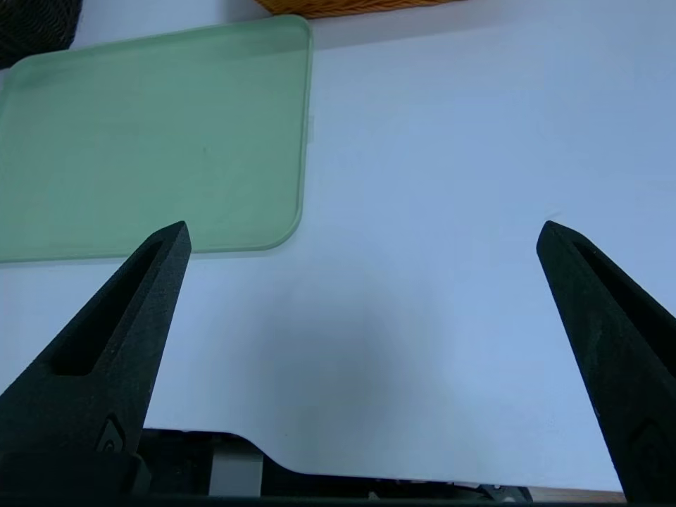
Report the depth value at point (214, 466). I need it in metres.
0.333 m.

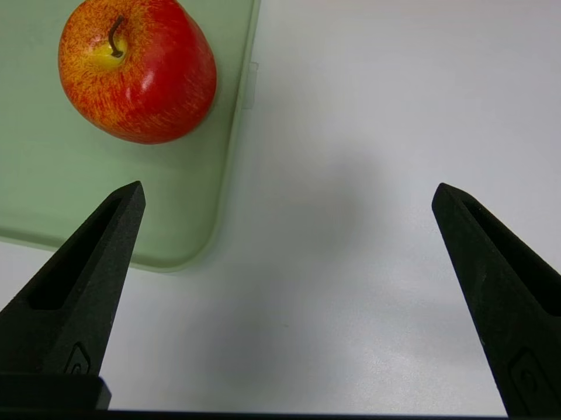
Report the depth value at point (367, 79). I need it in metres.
0.234 m.

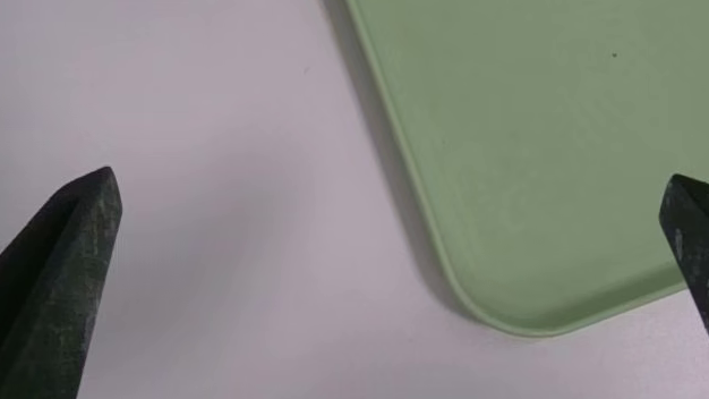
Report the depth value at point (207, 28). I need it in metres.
0.272 m.

